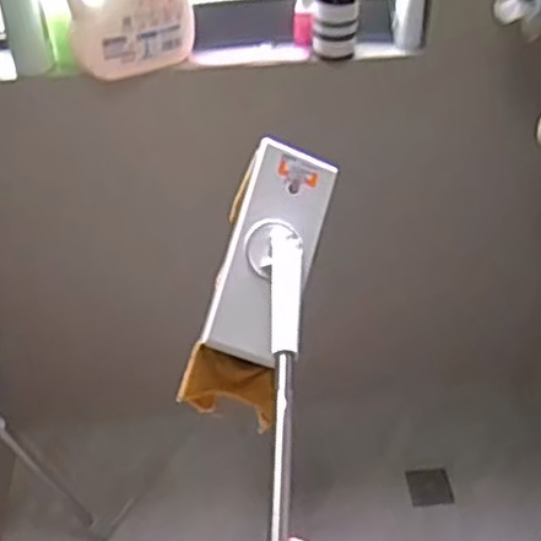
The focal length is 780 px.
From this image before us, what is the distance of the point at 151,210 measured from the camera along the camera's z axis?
1.69 meters

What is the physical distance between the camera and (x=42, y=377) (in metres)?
1.75

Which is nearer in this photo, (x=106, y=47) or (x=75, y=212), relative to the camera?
(x=106, y=47)

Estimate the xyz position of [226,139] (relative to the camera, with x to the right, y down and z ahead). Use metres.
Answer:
(-0.091, -0.264, 1.604)

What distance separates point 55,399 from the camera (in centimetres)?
176.7

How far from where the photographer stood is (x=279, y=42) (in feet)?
4.66

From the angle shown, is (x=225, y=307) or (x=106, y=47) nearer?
(x=225, y=307)

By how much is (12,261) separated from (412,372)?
0.91 m

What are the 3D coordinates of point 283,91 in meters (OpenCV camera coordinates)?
(0.025, -0.339, 1.519)

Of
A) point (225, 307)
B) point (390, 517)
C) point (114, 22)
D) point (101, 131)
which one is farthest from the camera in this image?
point (390, 517)

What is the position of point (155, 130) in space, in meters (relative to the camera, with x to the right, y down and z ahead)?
(-0.234, -0.281, 1.600)

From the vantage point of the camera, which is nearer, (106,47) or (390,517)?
(106,47)

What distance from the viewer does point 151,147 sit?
5.324 ft

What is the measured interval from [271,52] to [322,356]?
27.02 inches

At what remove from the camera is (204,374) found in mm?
893

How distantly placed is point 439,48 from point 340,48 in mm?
172

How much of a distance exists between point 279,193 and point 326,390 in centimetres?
96.8

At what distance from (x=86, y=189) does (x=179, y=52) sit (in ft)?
1.35

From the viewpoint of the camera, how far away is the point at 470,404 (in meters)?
1.74

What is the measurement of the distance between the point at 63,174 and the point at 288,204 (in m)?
0.83

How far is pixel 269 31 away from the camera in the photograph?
1416 millimetres

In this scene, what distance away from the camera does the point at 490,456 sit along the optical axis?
69.11 inches

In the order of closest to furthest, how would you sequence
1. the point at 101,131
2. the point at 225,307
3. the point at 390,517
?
the point at 225,307 < the point at 101,131 < the point at 390,517
